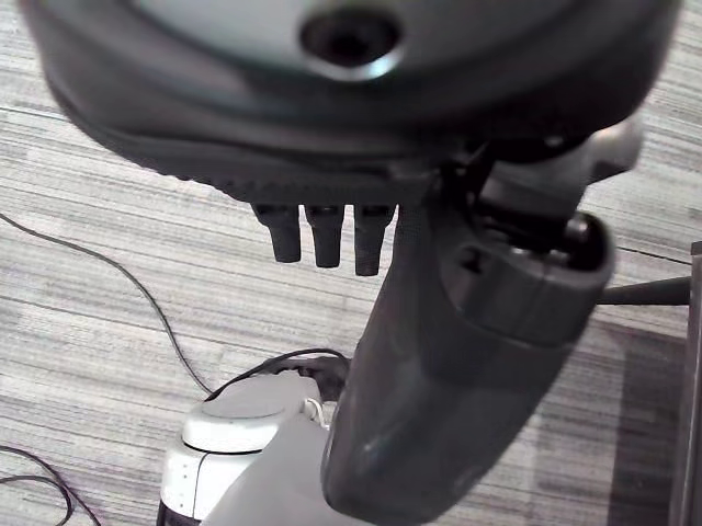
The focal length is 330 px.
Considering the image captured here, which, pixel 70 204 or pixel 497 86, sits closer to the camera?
pixel 497 86

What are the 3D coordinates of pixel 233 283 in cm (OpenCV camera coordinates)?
(-21.8, 1.5, 60.8)

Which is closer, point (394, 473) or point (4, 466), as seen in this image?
point (394, 473)

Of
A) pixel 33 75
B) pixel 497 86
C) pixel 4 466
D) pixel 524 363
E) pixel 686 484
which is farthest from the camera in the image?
pixel 33 75

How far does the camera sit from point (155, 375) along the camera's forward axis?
0.58 metres

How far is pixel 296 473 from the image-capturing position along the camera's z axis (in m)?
0.22

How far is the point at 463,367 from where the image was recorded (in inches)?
2.92

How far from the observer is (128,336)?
0.59m

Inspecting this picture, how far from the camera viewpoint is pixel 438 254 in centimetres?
6.9

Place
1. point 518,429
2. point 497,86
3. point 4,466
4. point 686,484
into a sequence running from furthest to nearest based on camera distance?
point 4,466, point 686,484, point 518,429, point 497,86

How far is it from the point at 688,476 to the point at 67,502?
2.799ft

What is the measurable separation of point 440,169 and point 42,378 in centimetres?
76.7

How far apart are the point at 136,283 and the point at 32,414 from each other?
271 millimetres

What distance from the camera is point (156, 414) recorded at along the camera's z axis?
56.9 centimetres

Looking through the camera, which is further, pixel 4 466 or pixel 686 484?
pixel 4 466

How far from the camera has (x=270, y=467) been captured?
0.23 m

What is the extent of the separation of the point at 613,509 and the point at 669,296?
0.42m

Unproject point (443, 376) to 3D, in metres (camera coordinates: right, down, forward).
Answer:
(0.021, 0.024, 0.078)

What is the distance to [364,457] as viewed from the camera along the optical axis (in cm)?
11.4

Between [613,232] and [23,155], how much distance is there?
3.688 feet

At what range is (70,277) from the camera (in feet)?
1.94

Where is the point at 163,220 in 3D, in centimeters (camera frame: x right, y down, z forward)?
(-34.7, -10.0, 61.4)

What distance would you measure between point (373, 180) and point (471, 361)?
0.144 feet
